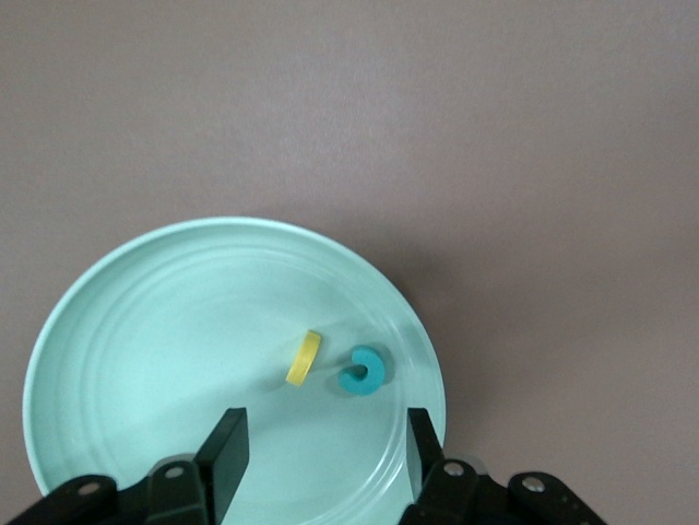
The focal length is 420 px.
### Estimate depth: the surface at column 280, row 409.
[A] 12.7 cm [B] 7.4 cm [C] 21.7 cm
[C] 21.7 cm

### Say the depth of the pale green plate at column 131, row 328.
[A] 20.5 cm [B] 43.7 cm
[A] 20.5 cm

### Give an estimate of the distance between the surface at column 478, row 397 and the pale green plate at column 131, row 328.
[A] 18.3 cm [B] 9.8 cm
[A] 18.3 cm

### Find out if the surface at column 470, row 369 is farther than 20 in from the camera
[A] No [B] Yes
[A] No

